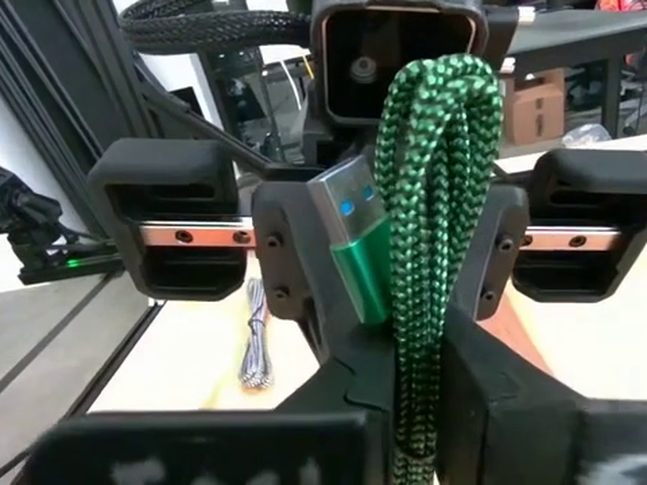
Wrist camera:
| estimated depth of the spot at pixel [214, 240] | 5.9 inches |
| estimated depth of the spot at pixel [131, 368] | 17.4 inches |
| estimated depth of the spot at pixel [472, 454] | 2.4 inches |
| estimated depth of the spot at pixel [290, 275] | 5.4 inches |
